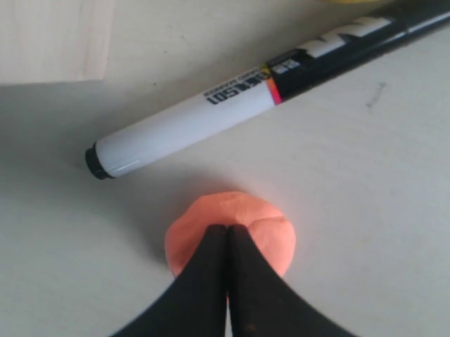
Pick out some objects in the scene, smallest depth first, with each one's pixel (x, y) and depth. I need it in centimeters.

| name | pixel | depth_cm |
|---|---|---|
| light wooden block | [41, 41] | 8.5 |
| orange clay lump | [271, 232] | 12.3 |

